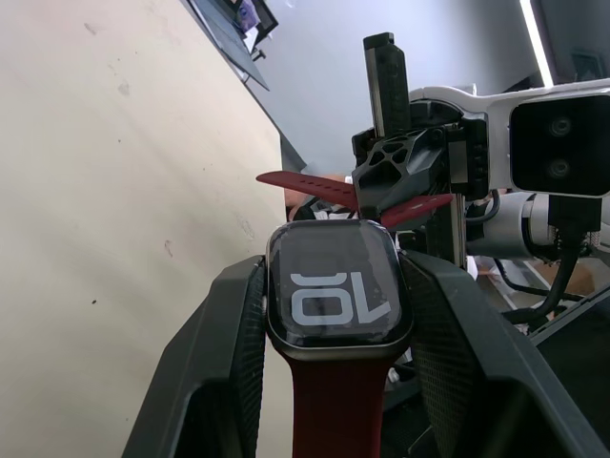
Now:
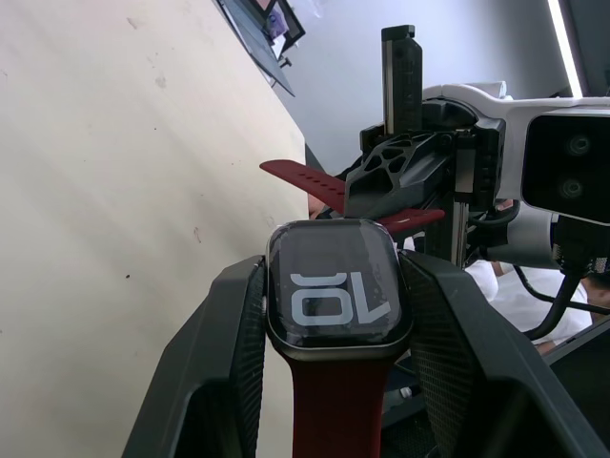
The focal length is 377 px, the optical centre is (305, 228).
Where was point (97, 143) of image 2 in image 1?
[57, 161]
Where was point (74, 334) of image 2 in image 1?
[39, 367]
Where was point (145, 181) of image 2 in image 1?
[111, 197]
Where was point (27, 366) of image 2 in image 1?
out of view
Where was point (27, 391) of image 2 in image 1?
out of view
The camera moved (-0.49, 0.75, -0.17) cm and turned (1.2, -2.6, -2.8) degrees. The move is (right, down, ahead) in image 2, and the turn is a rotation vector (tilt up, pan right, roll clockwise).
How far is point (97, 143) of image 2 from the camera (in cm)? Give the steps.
Match in image 1: (57, 161)
Lens distortion: small
With the camera's turn undone = (57, 161) rotated by (-1.2, 2.6, 2.8) degrees = (85, 160)
Parallax in y = 160 - 143 = 17 px
Pixels from centre = 160 - 228 = -68 px
Depth = (focal length · move down - pixels from centre · move ahead) / parallax = (377 · 0.75 - (-68) · (-0.17)) / 17 = (282.75 - 11.56) / 17 = 271.19 / 17 = 16.0 cm
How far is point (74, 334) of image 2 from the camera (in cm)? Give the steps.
Match in image 1: (39, 367)
Lens distortion: small
With the camera's turn undone = (39, 367) rotated by (-1.2, 2.6, 2.8) degrees = (56, 359)
Parallax in y = 359 - 334 = 25 px
Pixels from centre = 359 - 228 = 131 px
Depth = (focal length · move down - pixels from centre · move ahead) / parallax = (377 · 0.75 - 131 · (-0.17)) / 25 = (282.75 - (-22.27)) / 25 = 305.02 / 25 = 12.2 cm
